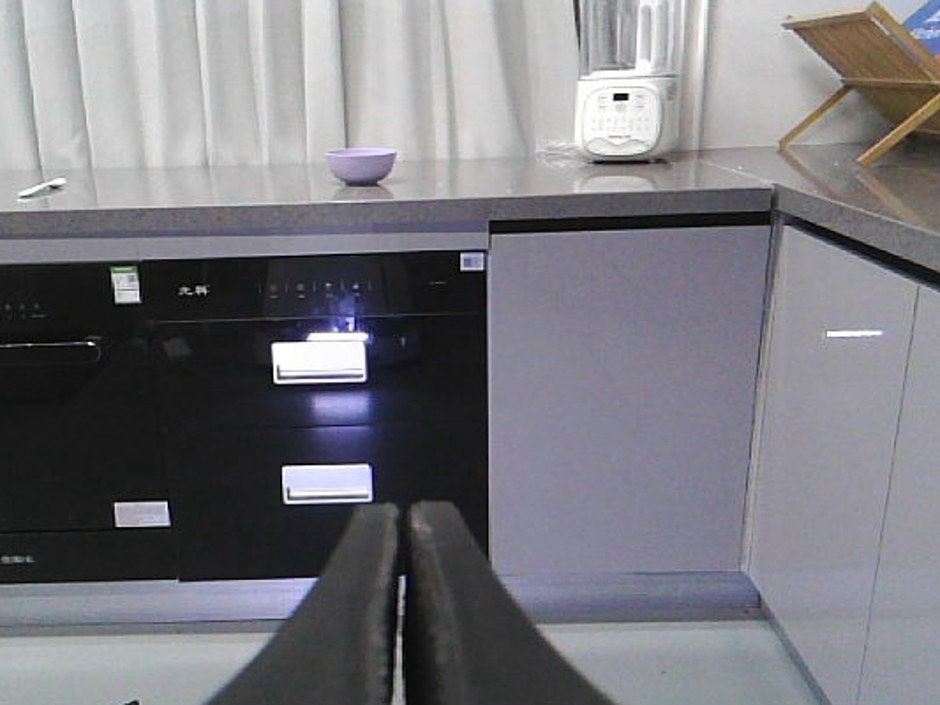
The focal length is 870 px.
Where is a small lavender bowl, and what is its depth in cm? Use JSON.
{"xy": [364, 164], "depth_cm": 155.2}
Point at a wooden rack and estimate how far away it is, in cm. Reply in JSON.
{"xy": [875, 69], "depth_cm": 165.8}
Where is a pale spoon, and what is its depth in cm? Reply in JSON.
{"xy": [43, 189], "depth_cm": 166.7}
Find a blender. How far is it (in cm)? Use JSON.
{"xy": [628, 69], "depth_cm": 178.2}
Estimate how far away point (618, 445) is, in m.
1.555
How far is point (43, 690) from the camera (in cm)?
155.6
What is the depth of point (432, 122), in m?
2.000
